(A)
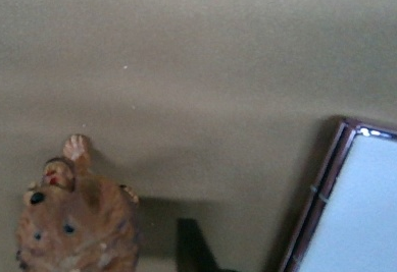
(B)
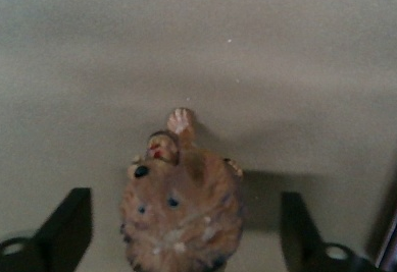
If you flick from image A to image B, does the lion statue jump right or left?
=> right
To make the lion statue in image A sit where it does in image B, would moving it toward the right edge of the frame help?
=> yes
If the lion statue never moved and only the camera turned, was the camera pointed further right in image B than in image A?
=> no
